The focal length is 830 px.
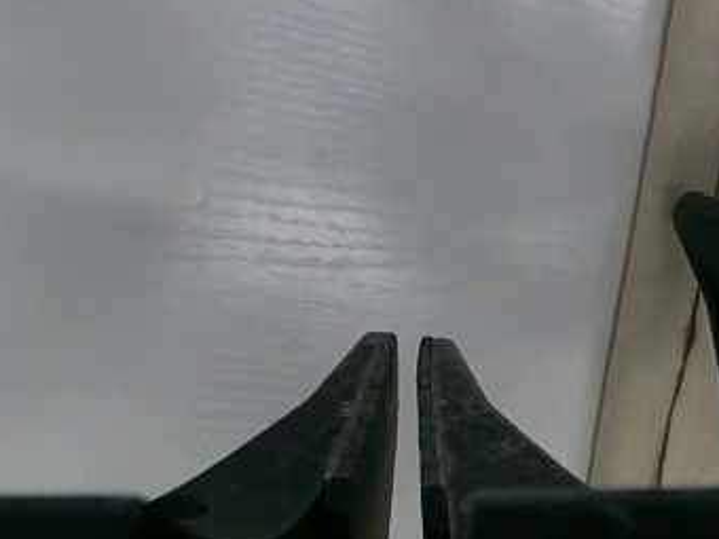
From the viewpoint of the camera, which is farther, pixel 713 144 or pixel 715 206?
pixel 713 144

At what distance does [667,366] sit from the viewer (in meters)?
0.284

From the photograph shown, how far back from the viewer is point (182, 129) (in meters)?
0.199

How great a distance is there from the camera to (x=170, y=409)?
0.743 ft

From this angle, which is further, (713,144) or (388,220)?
(713,144)

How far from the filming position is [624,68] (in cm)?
23.6

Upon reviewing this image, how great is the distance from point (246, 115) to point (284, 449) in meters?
0.125

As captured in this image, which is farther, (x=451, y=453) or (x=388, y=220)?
(x=388, y=220)

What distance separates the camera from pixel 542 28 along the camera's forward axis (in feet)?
0.728

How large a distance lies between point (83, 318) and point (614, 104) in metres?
0.158

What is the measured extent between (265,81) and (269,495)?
140 millimetres

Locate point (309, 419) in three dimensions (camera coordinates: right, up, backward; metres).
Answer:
(-0.006, -0.018, -0.102)

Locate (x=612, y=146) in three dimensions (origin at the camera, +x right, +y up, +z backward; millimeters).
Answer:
(77, 37, -246)

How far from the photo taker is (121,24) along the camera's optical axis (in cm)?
18.6

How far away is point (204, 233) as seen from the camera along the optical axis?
0.211 metres

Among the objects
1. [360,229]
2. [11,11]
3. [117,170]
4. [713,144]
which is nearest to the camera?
[11,11]

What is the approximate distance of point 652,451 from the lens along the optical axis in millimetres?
299

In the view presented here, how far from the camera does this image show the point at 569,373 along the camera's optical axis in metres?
0.275

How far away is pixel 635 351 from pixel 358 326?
0.103m

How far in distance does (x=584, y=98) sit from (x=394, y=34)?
6.3cm

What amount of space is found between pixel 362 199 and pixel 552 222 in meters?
0.064

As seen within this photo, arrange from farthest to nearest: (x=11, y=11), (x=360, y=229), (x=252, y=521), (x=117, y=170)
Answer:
(x=360, y=229)
(x=117, y=170)
(x=11, y=11)
(x=252, y=521)

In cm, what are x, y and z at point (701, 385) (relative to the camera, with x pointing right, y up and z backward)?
(12.4, -4.2, -29.1)
